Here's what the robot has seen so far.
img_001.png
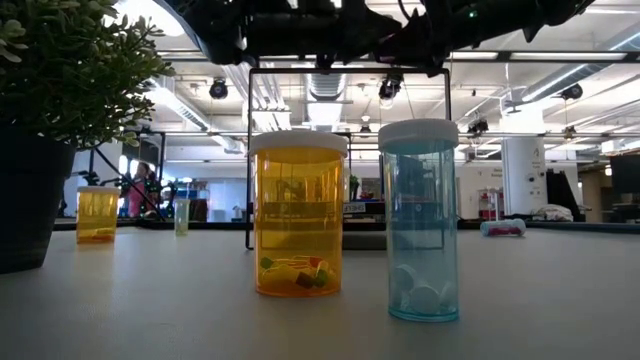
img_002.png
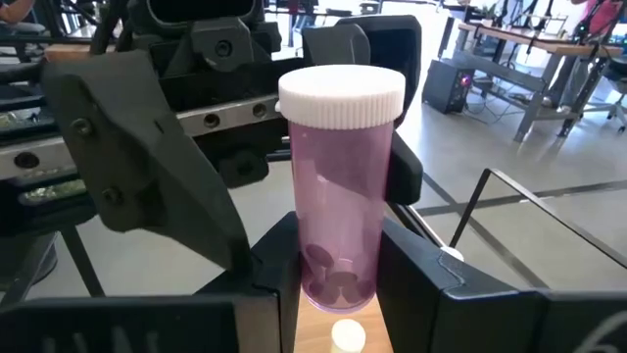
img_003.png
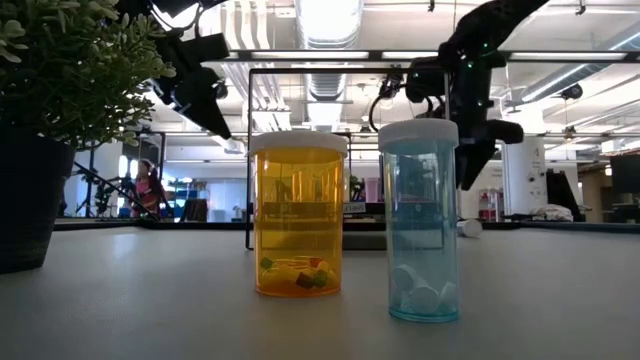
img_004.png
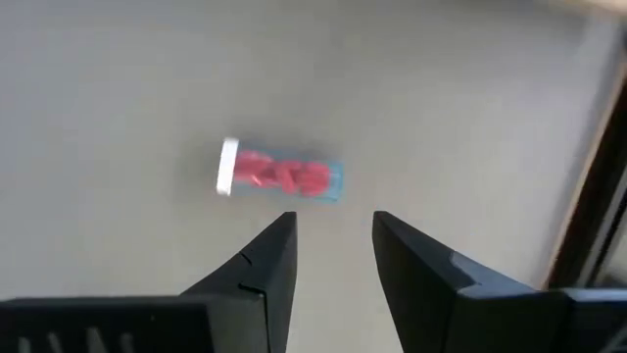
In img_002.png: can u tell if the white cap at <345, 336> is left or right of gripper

right

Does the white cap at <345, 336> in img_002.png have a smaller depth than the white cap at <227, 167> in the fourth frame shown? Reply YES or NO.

NO.

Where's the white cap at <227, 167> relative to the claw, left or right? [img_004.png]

left

